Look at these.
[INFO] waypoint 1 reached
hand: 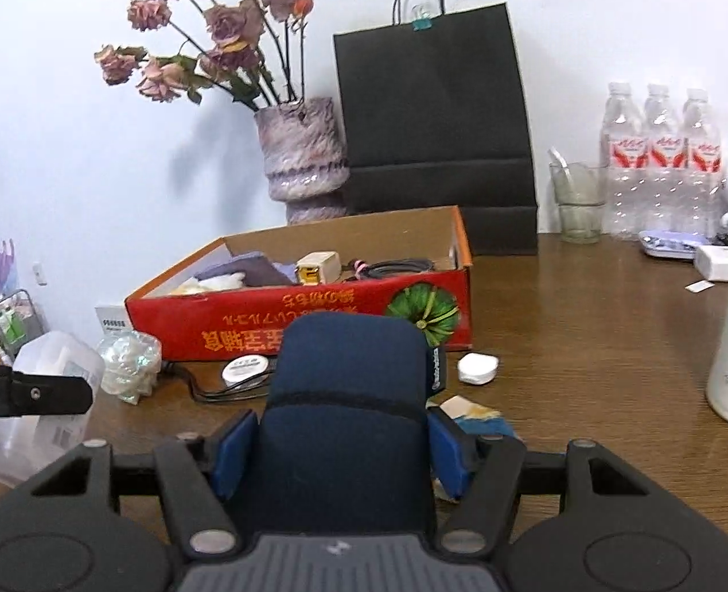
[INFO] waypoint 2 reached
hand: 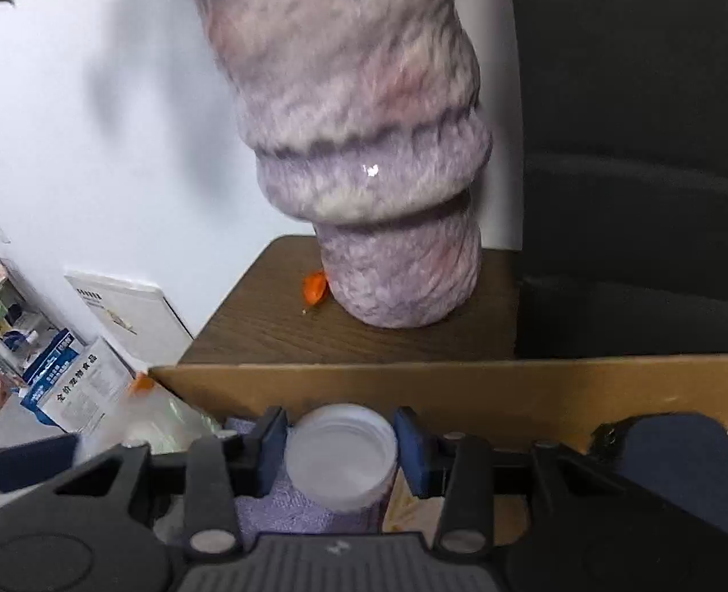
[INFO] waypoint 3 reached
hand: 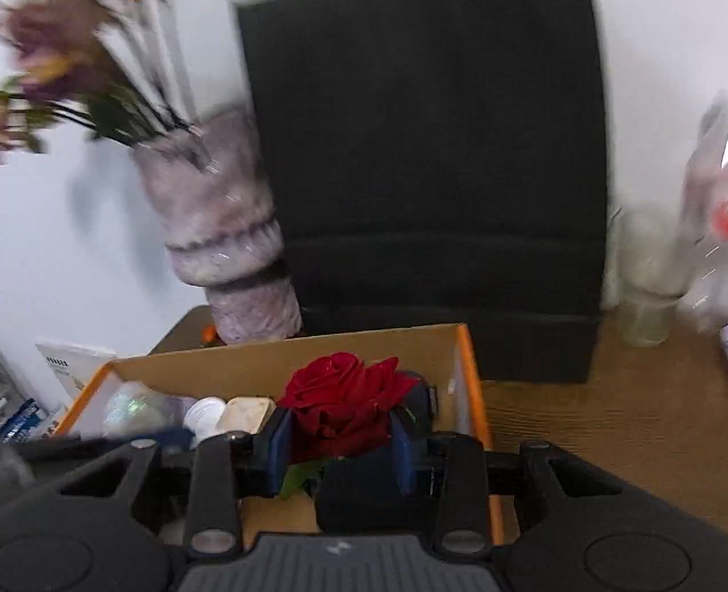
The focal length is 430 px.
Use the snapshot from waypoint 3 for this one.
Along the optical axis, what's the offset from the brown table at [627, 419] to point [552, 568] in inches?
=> -9.0in
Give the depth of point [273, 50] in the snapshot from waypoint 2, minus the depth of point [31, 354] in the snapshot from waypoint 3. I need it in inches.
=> -34.0in
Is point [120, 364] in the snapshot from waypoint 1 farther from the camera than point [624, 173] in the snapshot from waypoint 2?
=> yes
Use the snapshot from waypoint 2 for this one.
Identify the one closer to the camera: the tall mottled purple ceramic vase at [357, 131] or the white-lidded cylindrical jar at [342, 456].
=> the white-lidded cylindrical jar
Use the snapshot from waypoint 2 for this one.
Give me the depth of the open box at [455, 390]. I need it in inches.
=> 6.5in
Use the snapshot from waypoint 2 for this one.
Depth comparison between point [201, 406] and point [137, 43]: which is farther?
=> point [137, 43]
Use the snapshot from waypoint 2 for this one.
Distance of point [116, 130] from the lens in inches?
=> 16.4in
